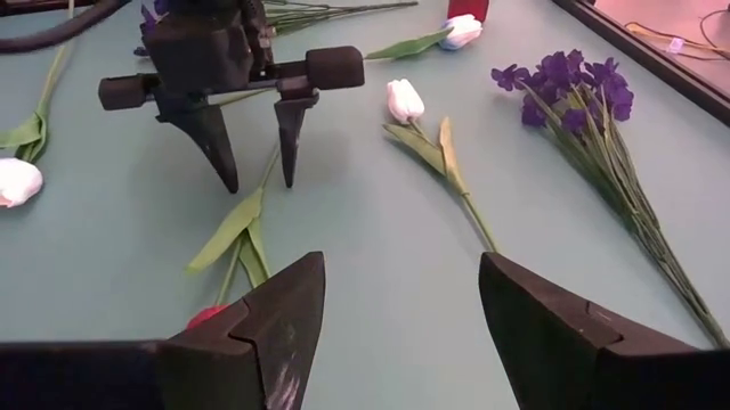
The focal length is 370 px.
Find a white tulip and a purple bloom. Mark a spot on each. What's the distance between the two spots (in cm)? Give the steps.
White tulip: pixel (406, 107), depth ≈ 33.9 cm
Purple bloom: pixel (510, 74), depth ≈ 36.2 cm
Gap in the image plane ≈ 11.2 cm
Depth gap = 36.2 − 33.9 = 2.3 cm
Straight-line distance = √(gap in the image plane² + depth gap²) = √(11.2² + 2.3²) = 11.4 cm
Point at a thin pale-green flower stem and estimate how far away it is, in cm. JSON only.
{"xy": [224, 290], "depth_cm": 25.5}
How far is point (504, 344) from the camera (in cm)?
9.0
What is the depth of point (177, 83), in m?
0.204
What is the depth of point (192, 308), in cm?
24.9
